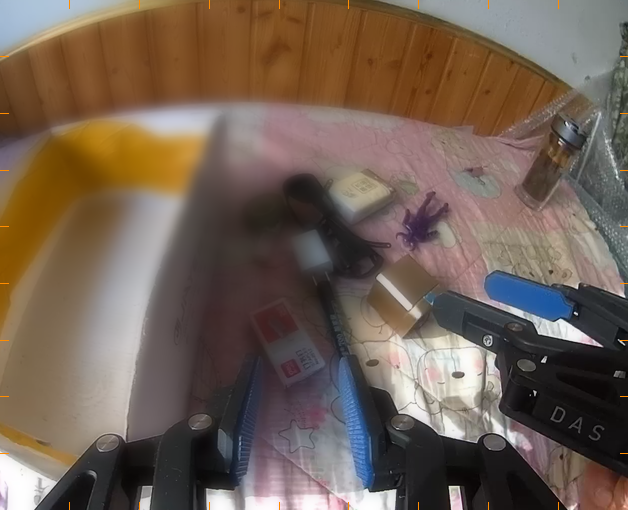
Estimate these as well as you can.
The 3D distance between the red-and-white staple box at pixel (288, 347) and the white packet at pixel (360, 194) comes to 19.6 cm.
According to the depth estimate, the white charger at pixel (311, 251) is 29.2 cm from the camera.
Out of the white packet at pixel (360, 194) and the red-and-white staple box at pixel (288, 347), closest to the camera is the red-and-white staple box.
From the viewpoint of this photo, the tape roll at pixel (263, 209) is 32.4 cm away.
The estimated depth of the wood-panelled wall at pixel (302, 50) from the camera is 45.6 cm.
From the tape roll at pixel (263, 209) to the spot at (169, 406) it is 22.2 cm.
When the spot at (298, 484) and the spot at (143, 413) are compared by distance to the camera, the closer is the spot at (143, 413).
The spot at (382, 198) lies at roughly 35.5 cm from the camera.
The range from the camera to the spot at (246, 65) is 47.9 cm.
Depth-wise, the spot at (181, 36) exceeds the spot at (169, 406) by 22.4 cm.
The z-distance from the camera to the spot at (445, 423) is 22.0 cm.
